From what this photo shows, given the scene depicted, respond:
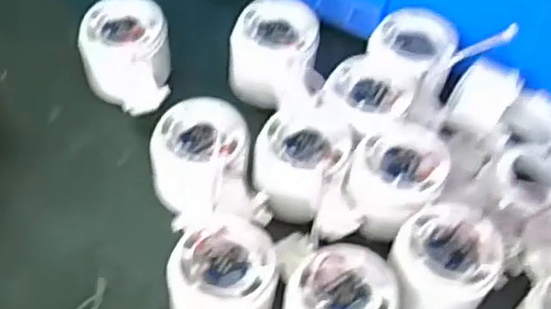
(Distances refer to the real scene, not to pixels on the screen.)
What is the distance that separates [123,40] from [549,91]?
0.969 ft

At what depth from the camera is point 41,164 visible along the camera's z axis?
1.537 ft

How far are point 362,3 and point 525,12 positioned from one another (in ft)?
0.409

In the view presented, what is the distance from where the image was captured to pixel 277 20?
491 mm

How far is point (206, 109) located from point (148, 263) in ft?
0.343

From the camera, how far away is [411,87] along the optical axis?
465 millimetres

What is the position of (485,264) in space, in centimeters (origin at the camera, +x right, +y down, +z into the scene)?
(11.7, 6.2, 39.0)

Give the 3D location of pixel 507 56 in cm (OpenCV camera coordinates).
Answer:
(15.8, -6.6, 48.8)

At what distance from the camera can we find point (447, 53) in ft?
1.608

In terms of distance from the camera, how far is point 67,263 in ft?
1.386

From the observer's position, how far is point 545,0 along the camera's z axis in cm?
45.3

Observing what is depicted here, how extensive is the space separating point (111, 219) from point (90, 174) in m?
0.041

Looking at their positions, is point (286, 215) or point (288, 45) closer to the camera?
point (286, 215)

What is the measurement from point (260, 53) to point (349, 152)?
0.103 m

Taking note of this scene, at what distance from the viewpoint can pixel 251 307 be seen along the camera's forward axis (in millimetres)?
368

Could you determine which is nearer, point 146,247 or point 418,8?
point 146,247

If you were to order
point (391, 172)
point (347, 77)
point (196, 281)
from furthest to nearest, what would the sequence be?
point (347, 77)
point (391, 172)
point (196, 281)

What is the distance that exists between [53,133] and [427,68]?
26.5 cm

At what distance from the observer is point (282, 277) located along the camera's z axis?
393mm

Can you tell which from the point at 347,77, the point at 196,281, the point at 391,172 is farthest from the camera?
the point at 347,77

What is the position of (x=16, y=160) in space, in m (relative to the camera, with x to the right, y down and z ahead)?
(-0.180, 0.004, 0.468)

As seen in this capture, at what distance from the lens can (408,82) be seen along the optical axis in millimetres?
469

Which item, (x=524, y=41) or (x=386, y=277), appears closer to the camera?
(x=386, y=277)
